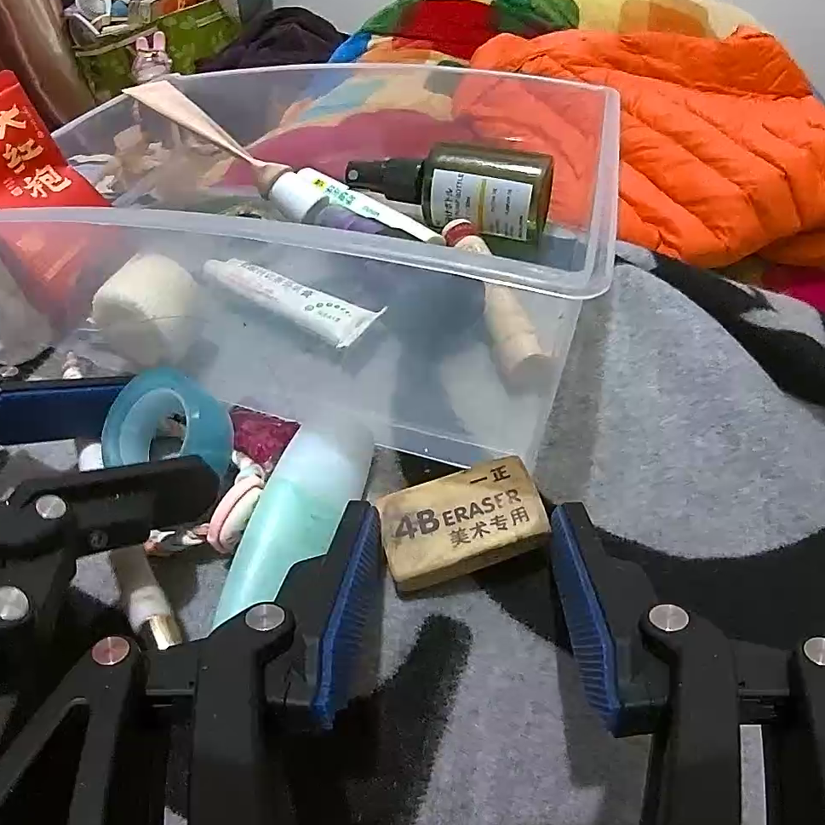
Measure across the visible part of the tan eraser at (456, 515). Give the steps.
Physical span: about 2.5 cm
Edges: (442, 477), (477, 570)
Span in the image = sqrt((477 - 442)^2 + (570 - 477)^2) = 99 px
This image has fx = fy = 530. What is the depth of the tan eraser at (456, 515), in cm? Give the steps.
Distance = focal length * physical span / span in the image = 530 * 2.5 / 99 = 13.4 cm
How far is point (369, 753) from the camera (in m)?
0.097
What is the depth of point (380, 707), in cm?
10.5
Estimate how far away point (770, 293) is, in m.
0.231
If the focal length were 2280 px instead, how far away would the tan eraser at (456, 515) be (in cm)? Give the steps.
Distance = focal length * physical span / span in the image = 2280 * 2.5 / 99 = 57.6 cm
